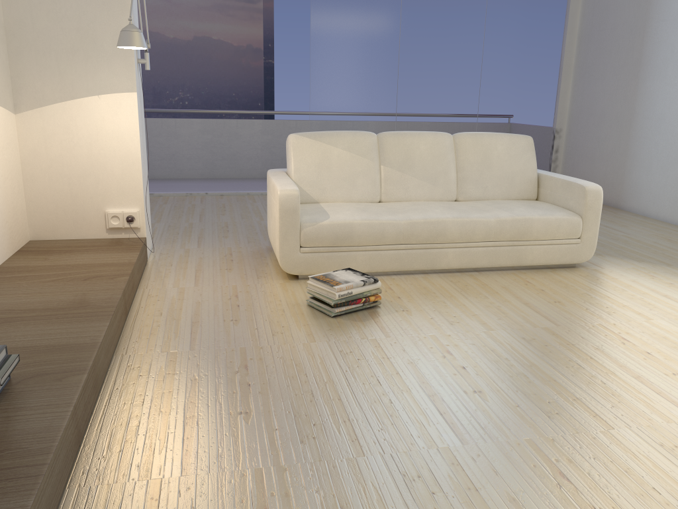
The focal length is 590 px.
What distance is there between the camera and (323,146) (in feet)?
13.3

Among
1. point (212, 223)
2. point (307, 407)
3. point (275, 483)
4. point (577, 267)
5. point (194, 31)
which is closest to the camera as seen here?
point (275, 483)

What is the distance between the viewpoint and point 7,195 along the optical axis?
3.36m

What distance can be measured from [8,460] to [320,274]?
1866 mm

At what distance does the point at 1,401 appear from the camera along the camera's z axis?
5.96 feet

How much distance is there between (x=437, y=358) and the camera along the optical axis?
257cm

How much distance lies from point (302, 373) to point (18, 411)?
103 cm

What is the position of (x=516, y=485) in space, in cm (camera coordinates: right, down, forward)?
(52, 68, 173)

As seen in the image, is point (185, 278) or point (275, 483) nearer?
point (275, 483)

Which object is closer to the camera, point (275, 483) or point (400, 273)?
point (275, 483)

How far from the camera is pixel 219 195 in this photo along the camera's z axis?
6.46 metres

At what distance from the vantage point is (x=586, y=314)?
313 centimetres

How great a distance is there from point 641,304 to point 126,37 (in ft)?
10.2

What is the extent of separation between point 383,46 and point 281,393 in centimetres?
511

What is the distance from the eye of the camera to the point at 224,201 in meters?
6.15

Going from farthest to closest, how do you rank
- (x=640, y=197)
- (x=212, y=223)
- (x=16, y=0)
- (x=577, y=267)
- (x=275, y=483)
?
(x=640, y=197)
(x=212, y=223)
(x=577, y=267)
(x=16, y=0)
(x=275, y=483)

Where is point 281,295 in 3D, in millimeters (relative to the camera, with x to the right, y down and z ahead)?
(-324, 231, 3324)

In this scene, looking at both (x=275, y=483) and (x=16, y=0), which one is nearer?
(x=275, y=483)

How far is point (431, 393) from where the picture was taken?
89.1 inches

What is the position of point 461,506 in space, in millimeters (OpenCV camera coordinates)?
(343, 703, 1639)

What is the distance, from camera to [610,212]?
6.02 m

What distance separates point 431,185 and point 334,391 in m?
2.28

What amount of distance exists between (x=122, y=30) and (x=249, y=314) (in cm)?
158
